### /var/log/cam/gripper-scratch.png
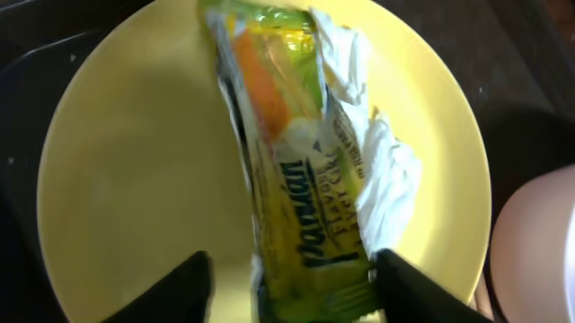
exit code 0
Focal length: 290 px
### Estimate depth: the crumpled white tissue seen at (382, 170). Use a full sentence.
The estimated depth of the crumpled white tissue seen at (382, 170) from the camera is 10.9 cm.

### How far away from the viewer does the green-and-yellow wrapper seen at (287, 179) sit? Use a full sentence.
In this image, the depth of the green-and-yellow wrapper seen at (287, 179) is roughly 9.5 cm.

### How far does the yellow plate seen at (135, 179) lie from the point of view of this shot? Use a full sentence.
The yellow plate seen at (135, 179) appears at a camera distance of 12.7 cm.

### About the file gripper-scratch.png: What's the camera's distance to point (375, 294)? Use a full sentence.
Point (375, 294) sits 8.4 cm from the camera.

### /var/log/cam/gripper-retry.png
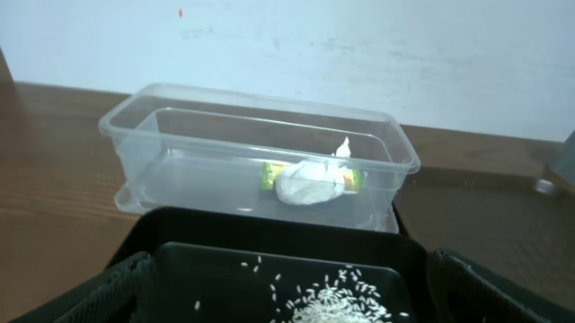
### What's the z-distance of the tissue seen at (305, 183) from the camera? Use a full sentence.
Looking through the camera, the tissue seen at (305, 183) is about 29.9 cm away.

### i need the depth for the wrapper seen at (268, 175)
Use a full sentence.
The wrapper seen at (268, 175) sits 29.5 cm from the camera.

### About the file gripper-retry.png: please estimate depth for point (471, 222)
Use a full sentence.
Point (471, 222) has a depth from the camera of 37.6 cm.

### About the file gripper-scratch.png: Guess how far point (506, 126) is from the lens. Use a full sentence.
Point (506, 126) lies at roughly 17.1 cm from the camera.

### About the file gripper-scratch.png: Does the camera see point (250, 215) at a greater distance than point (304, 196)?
yes

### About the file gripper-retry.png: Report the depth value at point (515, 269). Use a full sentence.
The z-distance from the camera to point (515, 269) is 31.6 cm.

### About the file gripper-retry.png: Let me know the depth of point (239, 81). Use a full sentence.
Judging by eye, point (239, 81) is 57.6 cm from the camera.

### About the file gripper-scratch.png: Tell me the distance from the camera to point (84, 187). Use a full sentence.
The distance from the camera to point (84, 187) comes out to 11.0 cm.

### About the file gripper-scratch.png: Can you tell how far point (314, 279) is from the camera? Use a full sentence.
Point (314, 279) sits 8.5 cm from the camera.

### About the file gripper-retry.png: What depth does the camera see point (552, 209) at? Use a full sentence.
Measured from the camera, point (552, 209) is 41.9 cm away.

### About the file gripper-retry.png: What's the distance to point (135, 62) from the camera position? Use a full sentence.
The z-distance from the camera to point (135, 62) is 56.5 cm.

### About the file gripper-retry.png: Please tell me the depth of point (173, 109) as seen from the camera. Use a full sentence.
Along the camera's viewing axis, point (173, 109) is 38.3 cm out.

